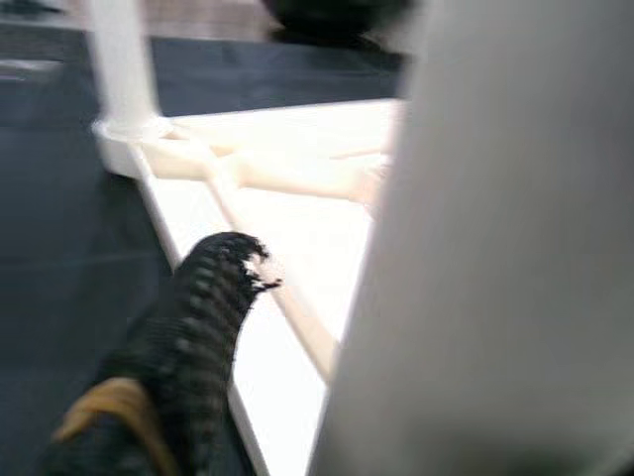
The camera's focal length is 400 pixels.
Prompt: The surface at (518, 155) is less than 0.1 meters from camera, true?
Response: yep

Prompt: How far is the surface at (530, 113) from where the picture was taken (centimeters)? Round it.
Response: It's 6 centimeters away.

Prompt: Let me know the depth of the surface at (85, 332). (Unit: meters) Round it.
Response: Close to 0.22 meters.

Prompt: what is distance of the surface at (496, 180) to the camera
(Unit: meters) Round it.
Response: I'd estimate 0.07 meters.

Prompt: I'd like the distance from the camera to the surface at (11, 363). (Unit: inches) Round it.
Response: Looks like 8 inches.

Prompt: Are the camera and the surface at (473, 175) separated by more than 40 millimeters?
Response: yep

